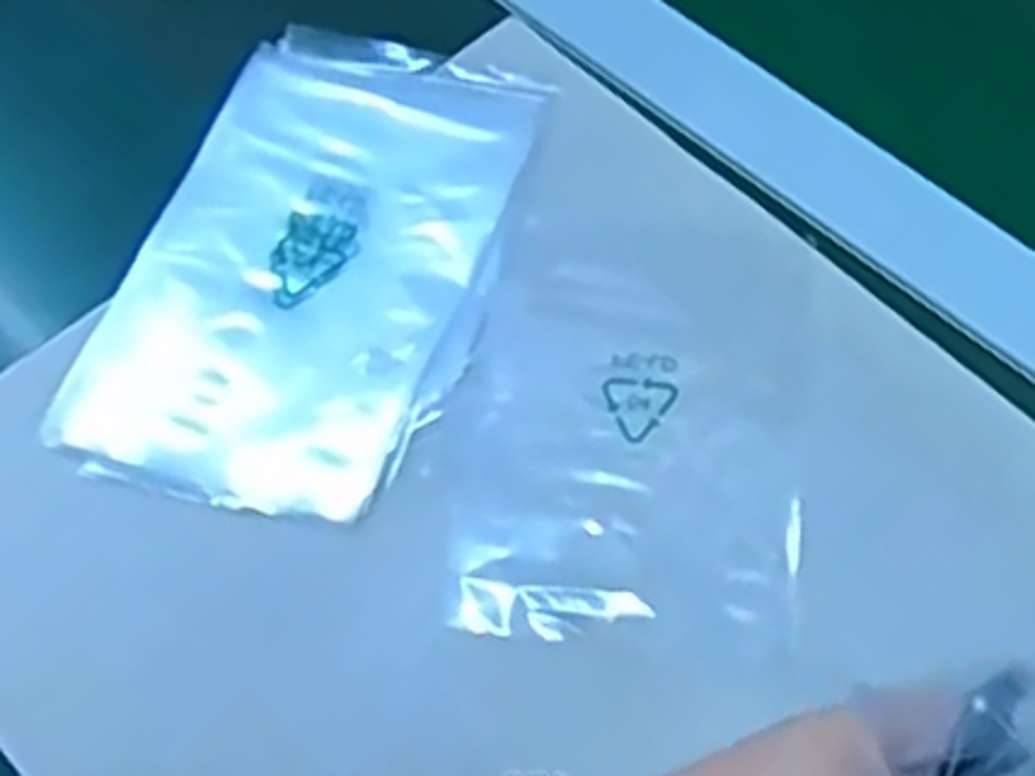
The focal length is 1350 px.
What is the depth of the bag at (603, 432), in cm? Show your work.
Endpoints: (535, 214), (535, 638)
Real span ≈ 16.8 cm
Apparent span = 638 - 214 = 424 px
Depth = focal length * real span / apparent span = 1350 * 16.8 / 424 = 53.5 cm
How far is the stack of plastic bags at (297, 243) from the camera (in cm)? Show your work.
Endpoints: (438, 56), (181, 497)
Real span ≈ 21.3 cm
Apparent span = sqrt((438 - 181)^2 + (497 - 56)^2) = 510 px
Depth = focal length * real span / apparent span = 1350 * 21.3 / 510 = 56.4 cm
